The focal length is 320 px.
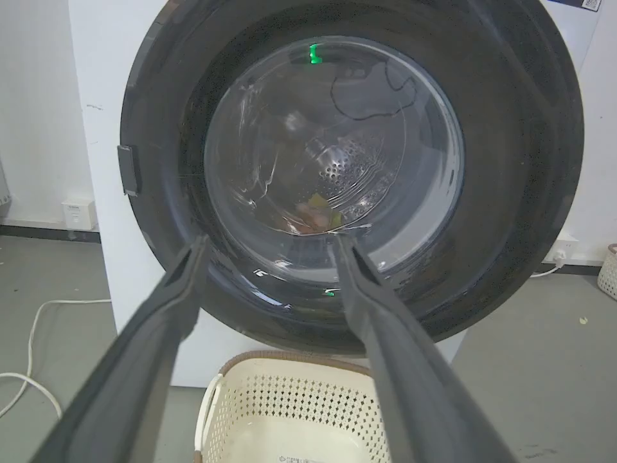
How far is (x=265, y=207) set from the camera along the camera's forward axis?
0.465 m

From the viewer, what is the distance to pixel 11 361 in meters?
0.599

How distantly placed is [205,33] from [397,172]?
0.967ft

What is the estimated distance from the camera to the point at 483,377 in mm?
771

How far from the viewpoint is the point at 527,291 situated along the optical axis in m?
1.113

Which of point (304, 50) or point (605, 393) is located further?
point (605, 393)

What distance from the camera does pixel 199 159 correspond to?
398 mm

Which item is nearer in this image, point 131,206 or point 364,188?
point 131,206

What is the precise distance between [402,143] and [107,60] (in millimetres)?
377

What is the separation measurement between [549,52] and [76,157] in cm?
112.2

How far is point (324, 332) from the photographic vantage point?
1.519ft

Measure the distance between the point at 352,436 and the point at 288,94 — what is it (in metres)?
0.591

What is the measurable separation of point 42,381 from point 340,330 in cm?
62.0

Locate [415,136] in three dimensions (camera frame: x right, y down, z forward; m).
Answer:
(0.137, -0.122, 0.417)

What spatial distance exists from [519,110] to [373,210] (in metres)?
0.207

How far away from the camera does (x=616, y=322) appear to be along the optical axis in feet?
3.334

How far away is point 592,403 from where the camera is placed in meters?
0.741

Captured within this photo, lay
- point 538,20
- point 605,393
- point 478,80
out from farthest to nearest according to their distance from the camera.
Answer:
point 605,393 → point 478,80 → point 538,20

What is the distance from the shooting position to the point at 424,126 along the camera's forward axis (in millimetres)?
406

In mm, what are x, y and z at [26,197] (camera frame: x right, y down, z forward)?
(-944, -114, 935)

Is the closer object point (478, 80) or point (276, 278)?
point (478, 80)

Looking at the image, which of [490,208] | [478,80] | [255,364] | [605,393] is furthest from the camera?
[605,393]

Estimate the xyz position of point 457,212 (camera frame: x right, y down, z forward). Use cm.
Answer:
(19.0, -2.4, 42.1)
